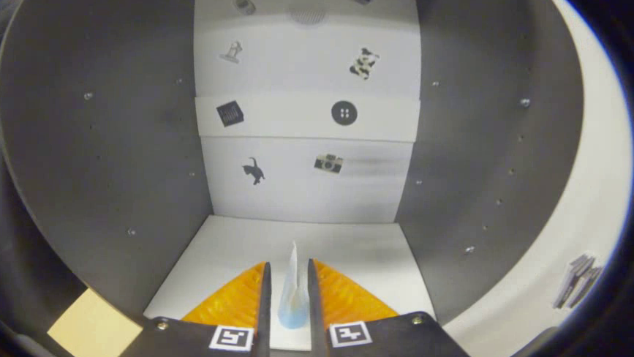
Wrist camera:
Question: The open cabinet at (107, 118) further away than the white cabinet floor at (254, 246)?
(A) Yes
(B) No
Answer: B

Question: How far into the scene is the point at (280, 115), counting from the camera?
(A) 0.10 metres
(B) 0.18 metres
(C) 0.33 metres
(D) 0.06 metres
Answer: C

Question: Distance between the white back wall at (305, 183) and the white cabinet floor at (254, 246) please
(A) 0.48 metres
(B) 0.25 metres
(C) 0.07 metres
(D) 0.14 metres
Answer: D

